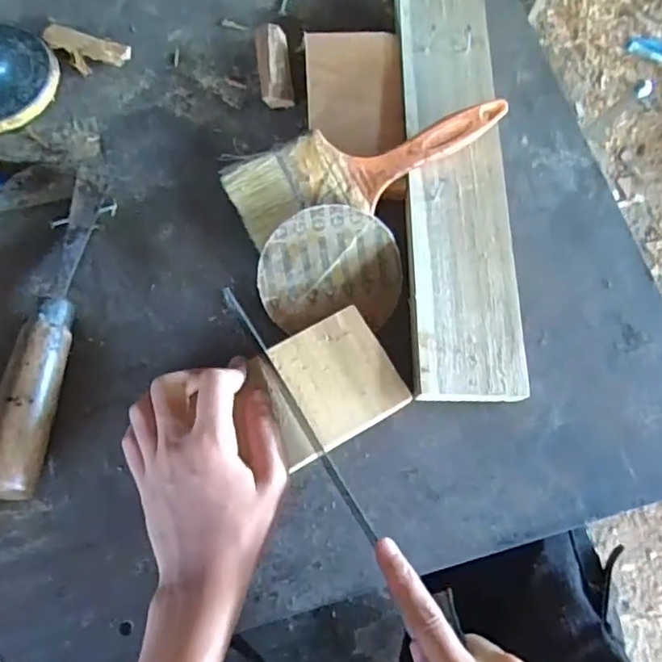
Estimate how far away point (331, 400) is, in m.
0.356
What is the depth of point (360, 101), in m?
0.422
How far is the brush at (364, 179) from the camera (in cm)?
40.1
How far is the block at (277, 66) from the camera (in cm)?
44.9
